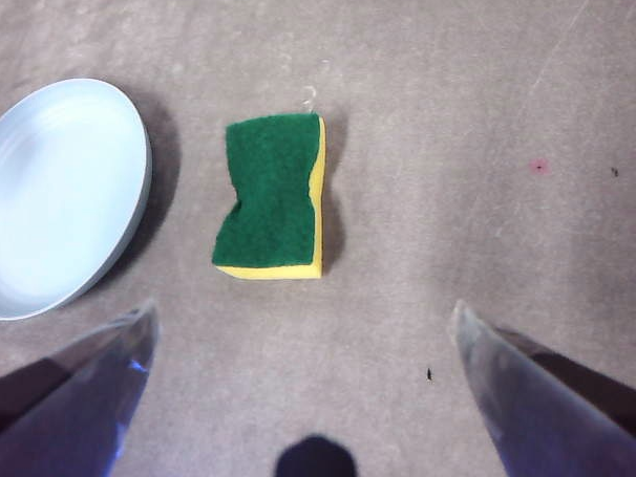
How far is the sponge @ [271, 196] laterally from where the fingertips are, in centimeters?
2.2 centimeters to the left, roughly.

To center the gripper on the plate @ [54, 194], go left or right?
Left, as far as I can tell.

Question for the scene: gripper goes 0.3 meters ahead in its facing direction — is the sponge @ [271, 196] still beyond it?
Nope

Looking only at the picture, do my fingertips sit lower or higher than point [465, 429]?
The fingertips are higher in the picture.

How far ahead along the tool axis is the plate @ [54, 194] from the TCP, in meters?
0.258 meters forward.

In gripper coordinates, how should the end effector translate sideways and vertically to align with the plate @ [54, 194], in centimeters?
Go 20.8 centimeters to the left and 4.6 centimeters down.

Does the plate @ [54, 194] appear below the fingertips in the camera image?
Nope.

